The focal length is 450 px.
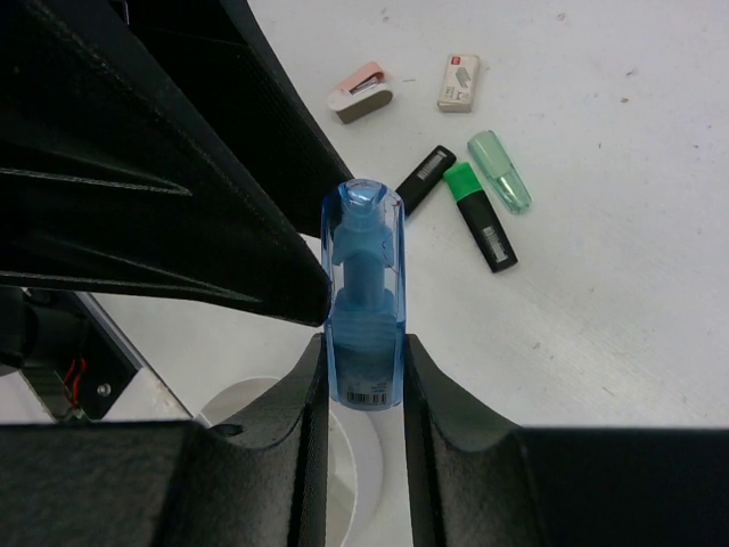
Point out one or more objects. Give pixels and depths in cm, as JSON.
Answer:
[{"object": "blue highlighter", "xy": [362, 285], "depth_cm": 11.6}, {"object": "green cap", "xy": [499, 170], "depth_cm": 40.3}, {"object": "black highlighter", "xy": [426, 177], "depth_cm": 42.0}, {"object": "white eraser", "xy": [458, 82], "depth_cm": 42.9}]

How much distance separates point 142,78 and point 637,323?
382mm

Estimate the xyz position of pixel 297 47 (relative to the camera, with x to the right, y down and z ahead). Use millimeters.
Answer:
(-87, -270, 514)

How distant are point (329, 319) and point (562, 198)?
0.330 metres

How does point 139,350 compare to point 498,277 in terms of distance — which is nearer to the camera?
point 498,277

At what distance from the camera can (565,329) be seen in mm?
372

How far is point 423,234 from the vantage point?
16.72 inches

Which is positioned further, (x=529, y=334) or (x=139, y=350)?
(x=139, y=350)

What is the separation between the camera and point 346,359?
13.4 centimetres

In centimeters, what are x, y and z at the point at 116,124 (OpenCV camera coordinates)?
(-4.8, -2.9, 8.2)

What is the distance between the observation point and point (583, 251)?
380 millimetres

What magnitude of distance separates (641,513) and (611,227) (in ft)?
1.304

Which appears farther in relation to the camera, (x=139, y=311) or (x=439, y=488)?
(x=139, y=311)

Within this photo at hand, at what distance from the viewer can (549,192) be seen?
39.9cm

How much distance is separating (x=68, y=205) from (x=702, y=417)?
1.342ft

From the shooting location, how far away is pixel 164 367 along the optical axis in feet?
1.565

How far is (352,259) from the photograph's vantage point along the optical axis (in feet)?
0.370

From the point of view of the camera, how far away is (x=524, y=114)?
0.420 meters
